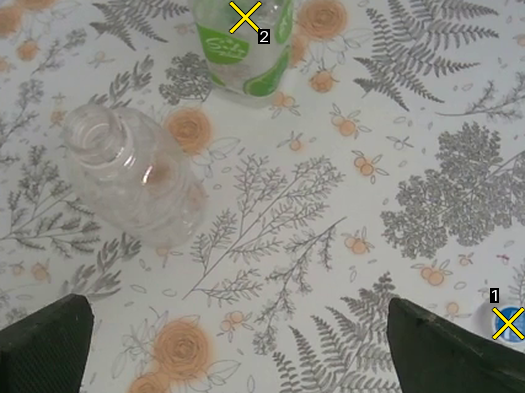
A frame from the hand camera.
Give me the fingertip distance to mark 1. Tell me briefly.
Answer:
About 26.4 centimeters.
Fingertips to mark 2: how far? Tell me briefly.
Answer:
The fingertips are 20.4 centimeters from mark 2.
